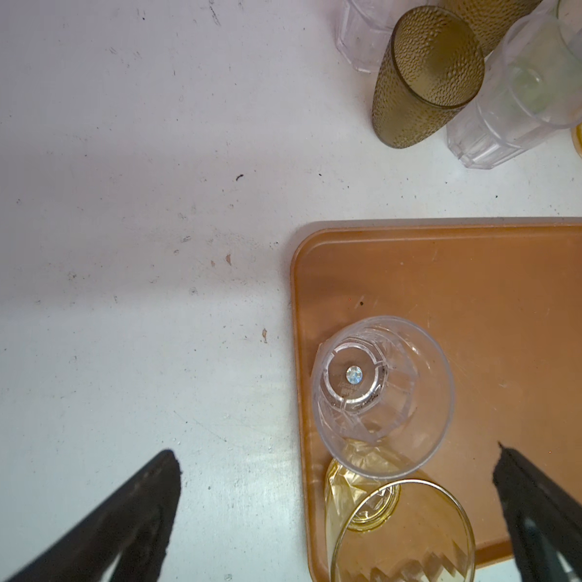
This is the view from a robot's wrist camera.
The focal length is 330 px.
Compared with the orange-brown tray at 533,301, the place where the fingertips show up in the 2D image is lower.
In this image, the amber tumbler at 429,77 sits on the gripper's right.
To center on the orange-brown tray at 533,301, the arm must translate right.
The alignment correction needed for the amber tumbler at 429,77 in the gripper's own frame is 6.9 cm right and 10.7 cm up.
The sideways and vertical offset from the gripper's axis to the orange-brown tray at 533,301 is 19.4 cm right and 6.8 cm down.
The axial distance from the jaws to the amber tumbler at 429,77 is 20.7 cm.
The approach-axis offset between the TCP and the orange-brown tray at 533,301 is 21.4 cm.
